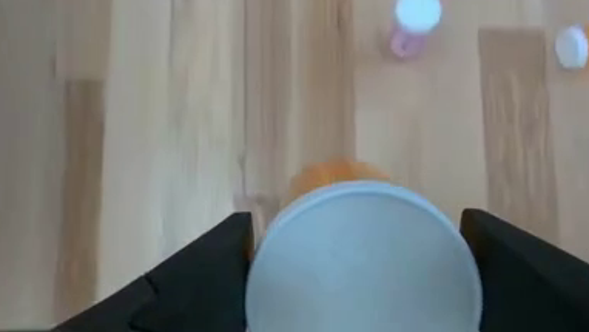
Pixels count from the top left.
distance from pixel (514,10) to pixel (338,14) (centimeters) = 13
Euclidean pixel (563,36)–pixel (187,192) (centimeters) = 28
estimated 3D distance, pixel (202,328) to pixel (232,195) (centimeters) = 27
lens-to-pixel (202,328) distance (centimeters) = 7
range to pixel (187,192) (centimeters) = 34
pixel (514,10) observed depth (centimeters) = 35
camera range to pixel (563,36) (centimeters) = 33
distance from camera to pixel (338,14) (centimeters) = 35
